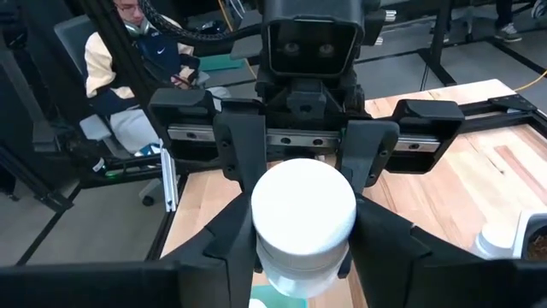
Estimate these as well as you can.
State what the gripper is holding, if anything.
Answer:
A white bottle with a white lid.
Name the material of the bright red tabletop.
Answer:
The tabletop isn't red; it's light brown wood.
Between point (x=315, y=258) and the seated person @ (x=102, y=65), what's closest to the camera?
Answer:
Looks like point (x=315, y=258).
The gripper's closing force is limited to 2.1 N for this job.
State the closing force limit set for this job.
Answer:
2.1 N
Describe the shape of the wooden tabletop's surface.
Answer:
The tabletop's surface is flat with straight edges.
